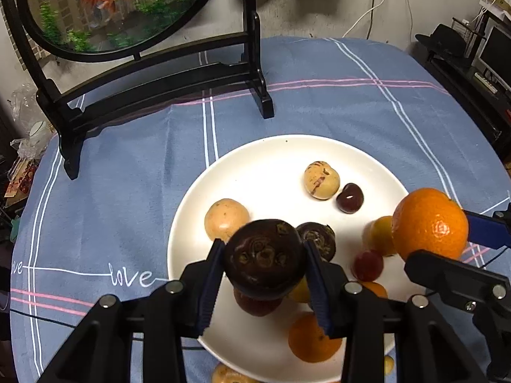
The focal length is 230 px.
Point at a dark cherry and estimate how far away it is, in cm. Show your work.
Position in the image: (349, 197)
Edge pixels: (341, 211), (360, 187)
Span in pixels = √((360 - 341)² + (211 - 187)²) = 31 px
Physical span ≈ 3.2 cm
Distance = focal length · physical span / span in pixels = 230 · 3.2 / 31 = 23.7 cm
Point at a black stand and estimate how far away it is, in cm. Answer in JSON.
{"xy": [161, 86], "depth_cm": 31.1}
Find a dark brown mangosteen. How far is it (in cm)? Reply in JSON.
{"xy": [262, 260], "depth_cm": 10.1}
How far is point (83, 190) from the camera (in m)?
0.27
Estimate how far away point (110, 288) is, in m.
0.20
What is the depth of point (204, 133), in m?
0.32
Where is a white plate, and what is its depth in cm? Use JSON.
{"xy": [262, 157], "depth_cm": 25.9}
